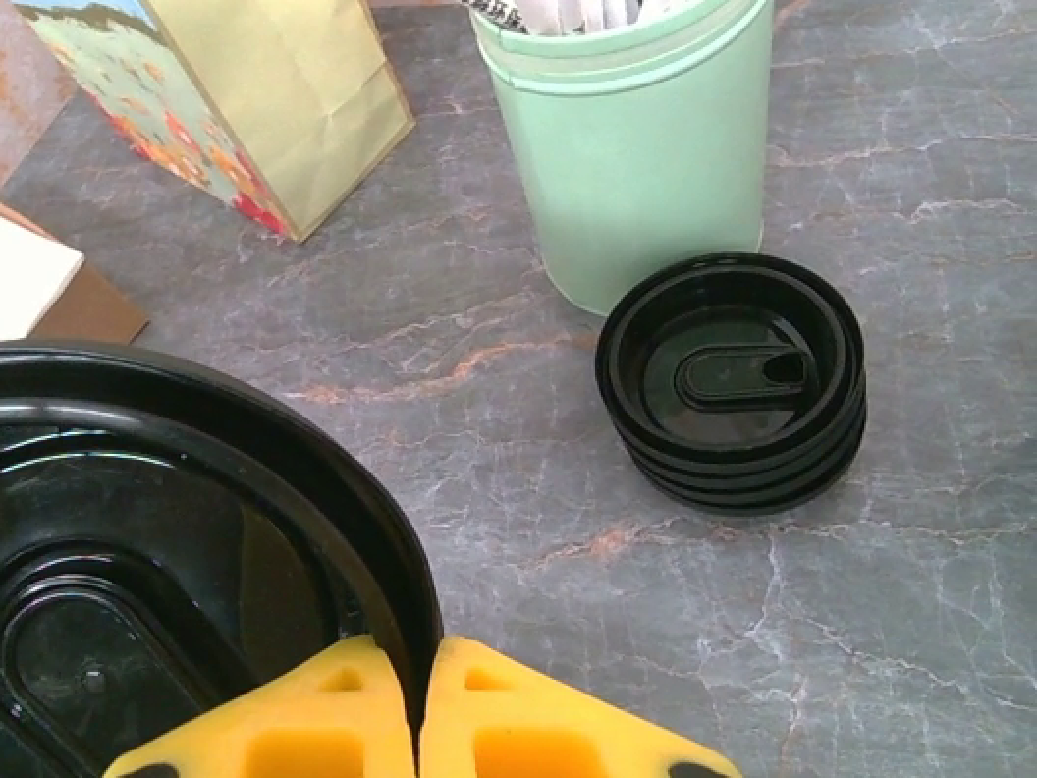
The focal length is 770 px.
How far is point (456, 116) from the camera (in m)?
0.475
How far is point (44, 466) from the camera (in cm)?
9.2
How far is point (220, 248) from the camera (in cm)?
48.5
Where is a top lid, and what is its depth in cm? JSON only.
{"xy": [729, 356], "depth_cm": 28.9}
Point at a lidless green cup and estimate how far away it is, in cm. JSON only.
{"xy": [637, 122], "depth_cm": 26.0}
